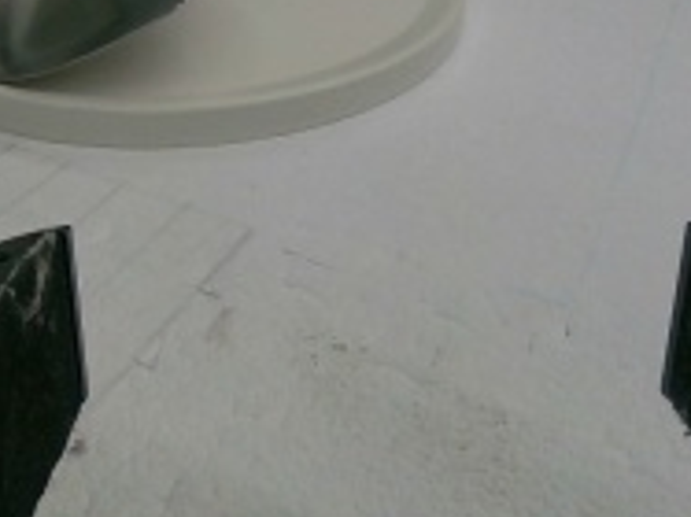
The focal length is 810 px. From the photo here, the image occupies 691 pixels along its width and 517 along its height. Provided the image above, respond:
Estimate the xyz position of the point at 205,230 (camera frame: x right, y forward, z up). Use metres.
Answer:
(-0.034, 0.193, 0.007)

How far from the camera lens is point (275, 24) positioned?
256 mm

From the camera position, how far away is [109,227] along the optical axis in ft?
0.631

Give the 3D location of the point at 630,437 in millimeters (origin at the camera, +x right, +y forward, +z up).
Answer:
(53, 154, -33)

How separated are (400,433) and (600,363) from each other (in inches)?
1.81

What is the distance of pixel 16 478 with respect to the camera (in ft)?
0.255

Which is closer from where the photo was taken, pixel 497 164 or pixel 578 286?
pixel 578 286

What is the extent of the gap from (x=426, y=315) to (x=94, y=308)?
0.236ft

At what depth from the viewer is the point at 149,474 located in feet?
0.463

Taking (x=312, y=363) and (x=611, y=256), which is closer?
(x=312, y=363)

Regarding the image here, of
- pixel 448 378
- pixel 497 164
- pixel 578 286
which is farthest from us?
pixel 497 164

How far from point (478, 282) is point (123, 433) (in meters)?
0.084

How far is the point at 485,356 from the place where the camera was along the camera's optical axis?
0.548 feet

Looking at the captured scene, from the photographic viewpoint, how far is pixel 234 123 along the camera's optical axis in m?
0.220

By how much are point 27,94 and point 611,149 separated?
164 millimetres

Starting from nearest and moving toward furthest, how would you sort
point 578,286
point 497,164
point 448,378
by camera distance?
point 448,378, point 578,286, point 497,164

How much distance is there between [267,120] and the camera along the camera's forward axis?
223mm

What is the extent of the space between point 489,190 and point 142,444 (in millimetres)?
112

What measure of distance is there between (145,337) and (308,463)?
0.045 meters

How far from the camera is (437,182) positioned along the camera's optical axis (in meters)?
0.213

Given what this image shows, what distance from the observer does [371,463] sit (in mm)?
146

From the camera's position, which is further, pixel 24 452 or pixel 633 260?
pixel 633 260

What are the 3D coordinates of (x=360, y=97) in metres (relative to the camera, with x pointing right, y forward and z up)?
(0.004, 0.235, 0.047)
